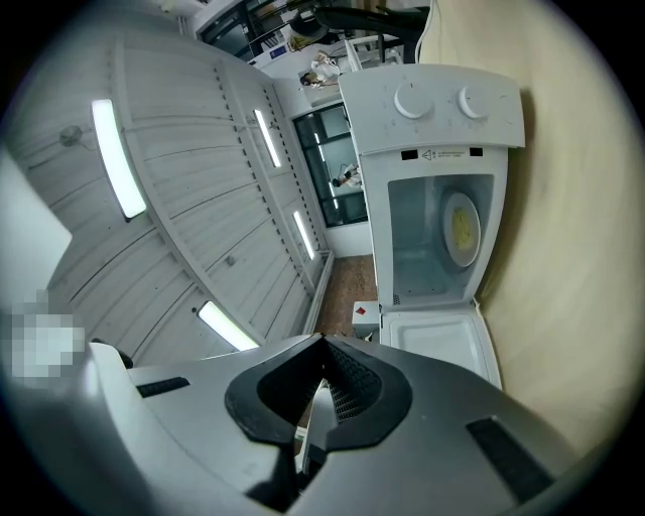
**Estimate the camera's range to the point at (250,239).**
230.9 cm

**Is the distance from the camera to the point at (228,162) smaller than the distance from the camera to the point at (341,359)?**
nope

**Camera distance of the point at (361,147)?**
15.5 cm

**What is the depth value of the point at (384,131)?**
13.5 cm

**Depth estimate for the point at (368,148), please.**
15.4 cm

